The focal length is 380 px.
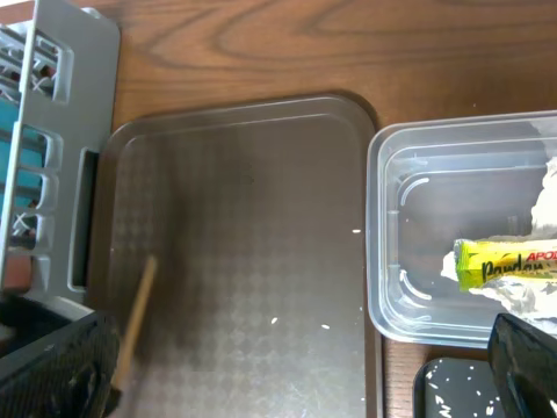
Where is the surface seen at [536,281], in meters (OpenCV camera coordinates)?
(0.176, 0.050, 0.246)

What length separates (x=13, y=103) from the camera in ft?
1.283

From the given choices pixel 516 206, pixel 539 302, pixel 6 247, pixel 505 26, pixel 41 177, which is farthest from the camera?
pixel 41 177

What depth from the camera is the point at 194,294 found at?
1.236 ft

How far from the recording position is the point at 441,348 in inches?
11.69

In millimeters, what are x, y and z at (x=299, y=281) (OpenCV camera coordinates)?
(20, 66, 342)

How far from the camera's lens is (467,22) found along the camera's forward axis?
328mm

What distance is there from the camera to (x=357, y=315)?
32.0 centimetres

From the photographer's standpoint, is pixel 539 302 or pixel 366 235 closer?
pixel 539 302

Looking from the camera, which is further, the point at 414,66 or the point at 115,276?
the point at 115,276

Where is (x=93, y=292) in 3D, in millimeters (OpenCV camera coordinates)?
(-198, 89, 413)

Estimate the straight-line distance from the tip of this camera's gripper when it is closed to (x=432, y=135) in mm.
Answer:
198

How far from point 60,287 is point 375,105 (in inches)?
13.95

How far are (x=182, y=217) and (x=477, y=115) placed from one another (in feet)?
0.967

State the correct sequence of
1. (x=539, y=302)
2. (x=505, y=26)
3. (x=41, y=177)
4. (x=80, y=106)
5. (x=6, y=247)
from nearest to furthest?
1. (x=539, y=302)
2. (x=505, y=26)
3. (x=6, y=247)
4. (x=41, y=177)
5. (x=80, y=106)

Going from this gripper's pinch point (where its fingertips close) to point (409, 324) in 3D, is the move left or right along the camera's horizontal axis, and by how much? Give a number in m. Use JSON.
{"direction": "right", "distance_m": 0.101}

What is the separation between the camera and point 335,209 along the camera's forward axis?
13.45 inches

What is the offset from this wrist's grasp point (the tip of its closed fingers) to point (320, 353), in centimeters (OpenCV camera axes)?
(3.2, 9.2, 23.2)

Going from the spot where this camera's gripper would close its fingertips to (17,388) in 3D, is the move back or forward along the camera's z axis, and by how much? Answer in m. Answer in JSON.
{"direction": "back", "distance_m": 0.028}

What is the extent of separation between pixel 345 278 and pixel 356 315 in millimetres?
33

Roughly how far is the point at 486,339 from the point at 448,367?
3.7 cm

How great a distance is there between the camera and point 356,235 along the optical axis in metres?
0.331

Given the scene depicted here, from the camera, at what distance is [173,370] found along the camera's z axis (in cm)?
37.2

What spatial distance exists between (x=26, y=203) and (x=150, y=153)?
0.125m

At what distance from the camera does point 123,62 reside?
45.7 centimetres

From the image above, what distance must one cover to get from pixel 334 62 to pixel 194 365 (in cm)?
32.3
